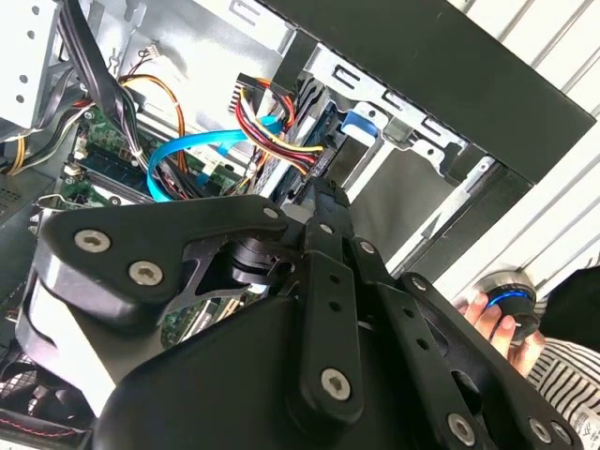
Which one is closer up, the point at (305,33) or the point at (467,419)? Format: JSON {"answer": "point at (467,419)"}
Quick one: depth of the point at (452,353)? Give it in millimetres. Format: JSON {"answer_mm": 104}
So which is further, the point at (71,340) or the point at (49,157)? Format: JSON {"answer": "point at (49,157)"}
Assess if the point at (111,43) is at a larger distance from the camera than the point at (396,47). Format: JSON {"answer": true}
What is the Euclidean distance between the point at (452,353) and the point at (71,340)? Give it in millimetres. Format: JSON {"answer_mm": 94}
